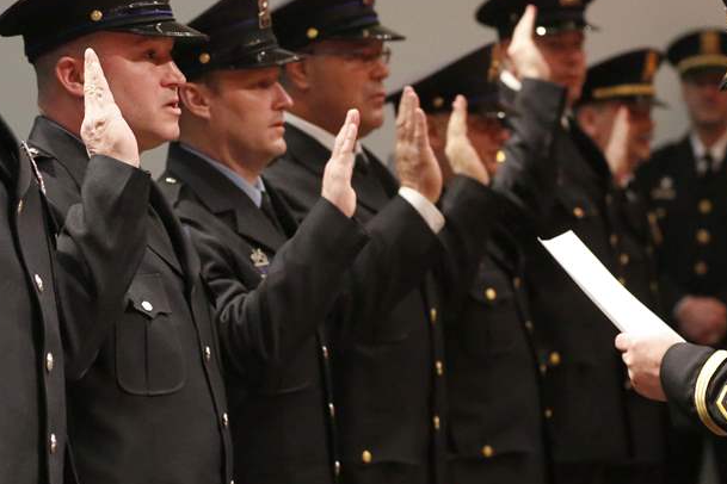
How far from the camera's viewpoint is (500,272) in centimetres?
453

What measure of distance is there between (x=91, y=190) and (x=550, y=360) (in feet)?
8.19

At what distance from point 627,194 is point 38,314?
3360 mm

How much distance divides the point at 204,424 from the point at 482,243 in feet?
4.24

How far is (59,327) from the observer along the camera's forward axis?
2.51 m

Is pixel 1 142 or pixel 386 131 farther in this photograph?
pixel 386 131

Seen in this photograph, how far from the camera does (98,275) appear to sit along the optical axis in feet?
8.49

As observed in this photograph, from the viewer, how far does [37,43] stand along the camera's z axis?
3.13 meters

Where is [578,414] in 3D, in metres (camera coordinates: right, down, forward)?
(0.61, 0.49, 4.92)

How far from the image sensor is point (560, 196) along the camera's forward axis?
498cm

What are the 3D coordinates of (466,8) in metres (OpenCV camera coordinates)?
(0.34, -0.77, 5.60)

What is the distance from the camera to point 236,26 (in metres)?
3.62

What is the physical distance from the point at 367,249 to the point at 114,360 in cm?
93

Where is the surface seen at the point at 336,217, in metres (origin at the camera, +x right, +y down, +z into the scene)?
(-0.05, -0.05, 3.23)

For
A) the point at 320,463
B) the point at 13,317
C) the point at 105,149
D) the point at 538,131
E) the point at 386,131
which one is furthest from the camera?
the point at 386,131

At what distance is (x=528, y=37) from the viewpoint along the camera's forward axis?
466cm

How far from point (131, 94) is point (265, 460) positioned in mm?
781

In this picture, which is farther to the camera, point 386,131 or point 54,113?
point 386,131

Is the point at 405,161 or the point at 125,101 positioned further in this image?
the point at 405,161

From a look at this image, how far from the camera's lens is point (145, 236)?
8.77ft

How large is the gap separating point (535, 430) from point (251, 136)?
4.37 ft

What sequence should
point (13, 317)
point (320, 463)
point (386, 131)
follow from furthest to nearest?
point (386, 131) → point (320, 463) → point (13, 317)

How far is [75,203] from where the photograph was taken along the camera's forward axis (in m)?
2.90
